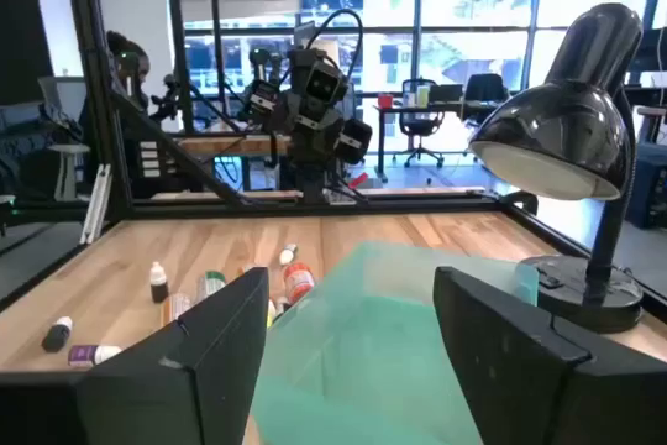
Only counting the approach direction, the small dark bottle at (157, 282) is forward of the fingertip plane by 32.4 centimetres.
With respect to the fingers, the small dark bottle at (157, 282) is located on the left.
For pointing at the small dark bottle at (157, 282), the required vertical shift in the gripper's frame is down.
